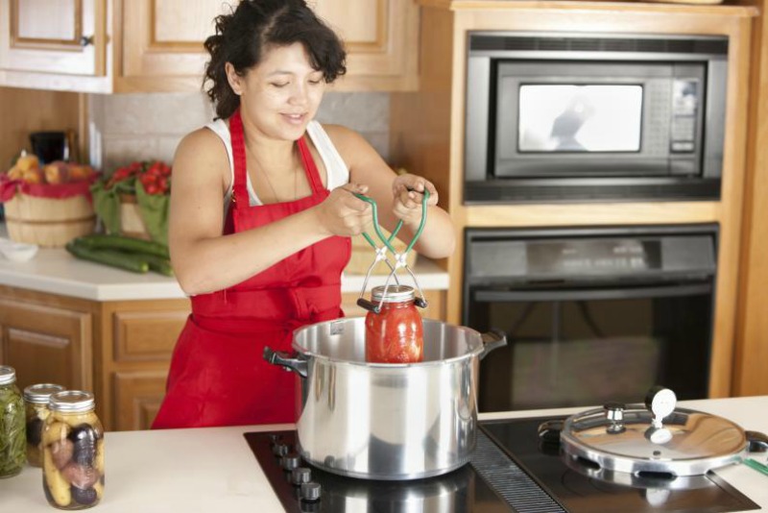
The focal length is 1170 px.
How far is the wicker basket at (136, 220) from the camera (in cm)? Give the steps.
Edge pixels: (123, 195), (137, 237)
True size ≈ 12.6 cm
Size in the image = sqrt((137 - 123)^2 + (237 - 195)^2) = 44 px
Depth = focal length * true size / size in the image = 1170 * 12.6 / 44 = 335.0 cm
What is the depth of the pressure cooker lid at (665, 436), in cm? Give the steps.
Edge pixels: (559, 433), (746, 433)
True size ≈ 27.8 cm
Size in the image = 746 - 559 = 187 px
Depth = focal length * true size / size in the image = 1170 * 27.8 / 187 = 173.9 cm
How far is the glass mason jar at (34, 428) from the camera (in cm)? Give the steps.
Edge pixels: (53, 383), (28, 464)
True size ≈ 11.9 cm
Size in the image = sqrt((53 - 28)^2 + (464 - 383)^2) = 85 px
Depth = focal length * true size / size in the image = 1170 * 11.9 / 85 = 163.8 cm
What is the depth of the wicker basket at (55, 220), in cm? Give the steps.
Edge pixels: (4, 218), (95, 221)
True size ≈ 26.0 cm
Size in the image = sqrt((95 - 4)^2 + (221 - 218)^2) = 91 px
Depth = focal length * true size / size in the image = 1170 * 26.0 / 91 = 334.3 cm
